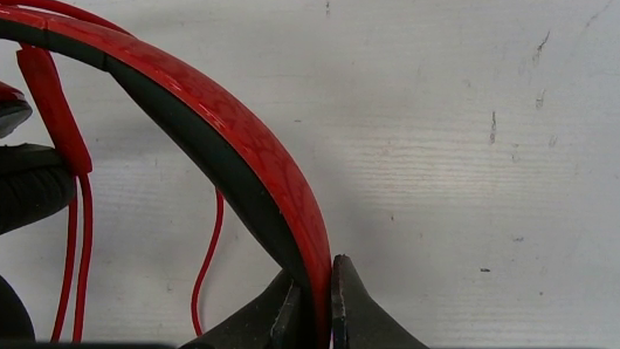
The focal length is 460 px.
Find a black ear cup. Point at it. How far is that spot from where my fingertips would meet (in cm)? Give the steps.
Where the fingertips would meet: pixel (321, 267), depth: about 14.9 cm
Black ear cup: pixel (19, 185), depth: about 14.1 cm
Ahead = object depth - fingertip depth = 14.1 - 14.9 = -0.8 cm
Right of the fingertips: about -9.4 cm
Down from the fingertips: about -2.6 cm
Total distance = sqrt(ahead^2 + right^2 + down^2) = sqrt((-0.8)^2 + (-9.4)^2 + (-2.6)^2) = 9.8 cm
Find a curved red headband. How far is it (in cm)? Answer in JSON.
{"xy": [225, 138], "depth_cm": 10.9}
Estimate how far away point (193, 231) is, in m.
0.245
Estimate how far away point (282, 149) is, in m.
0.122
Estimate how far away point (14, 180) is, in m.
0.140
